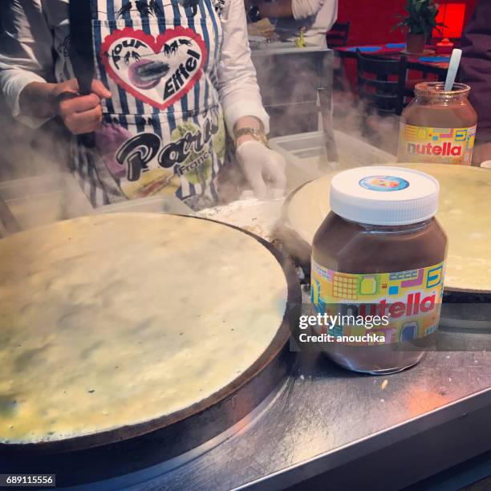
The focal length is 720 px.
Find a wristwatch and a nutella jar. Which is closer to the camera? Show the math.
Wristwatch: pixel (251, 133), depth ≈ 131.9 cm
Nutella jar: pixel (379, 268), depth ≈ 65.7 cm
Depths: 65.7 < 131.9
Closer to the camera: nutella jar
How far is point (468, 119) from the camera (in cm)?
95.6
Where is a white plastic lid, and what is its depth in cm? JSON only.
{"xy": [384, 195], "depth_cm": 64.0}
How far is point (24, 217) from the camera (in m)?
1.032
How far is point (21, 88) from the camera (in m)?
1.207
